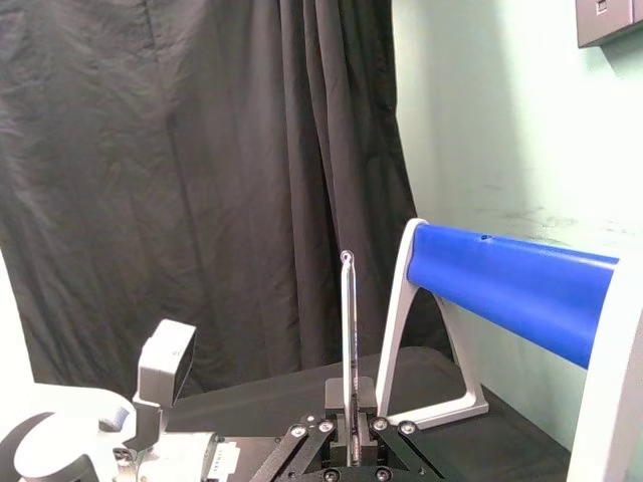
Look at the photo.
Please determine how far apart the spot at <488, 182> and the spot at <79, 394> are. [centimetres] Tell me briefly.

Estimated: 88.2 cm.

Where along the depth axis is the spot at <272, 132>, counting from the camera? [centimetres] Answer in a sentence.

Its depth is about 107.5 cm.

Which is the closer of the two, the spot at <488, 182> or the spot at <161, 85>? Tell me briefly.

The spot at <488, 182>, I think.

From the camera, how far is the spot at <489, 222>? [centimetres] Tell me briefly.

About 95.4 cm from the camera.

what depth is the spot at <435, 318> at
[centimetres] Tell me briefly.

Estimated at 109.1 cm.

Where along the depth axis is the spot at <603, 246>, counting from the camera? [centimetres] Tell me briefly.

Around 66.0 cm.

